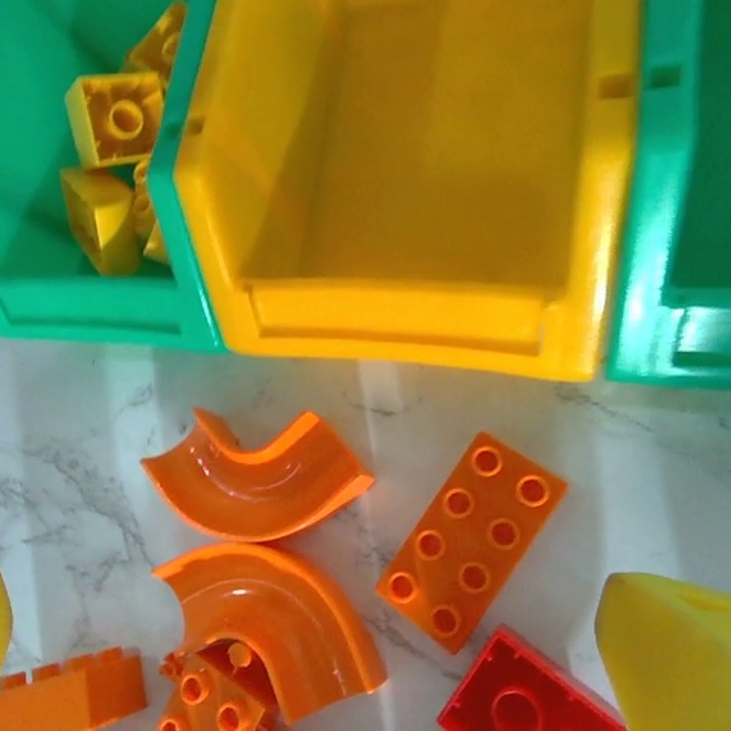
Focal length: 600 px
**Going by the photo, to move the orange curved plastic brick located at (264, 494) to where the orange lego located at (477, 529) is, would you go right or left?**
Right.

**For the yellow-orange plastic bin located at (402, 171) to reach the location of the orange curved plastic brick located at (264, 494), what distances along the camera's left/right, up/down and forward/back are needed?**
Left by 2.1 inches / down by 4.8 inches / back by 0.8 inches.

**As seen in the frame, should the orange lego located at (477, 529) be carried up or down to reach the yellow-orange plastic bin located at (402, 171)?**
Up.

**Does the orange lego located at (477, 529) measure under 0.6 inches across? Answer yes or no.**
No.

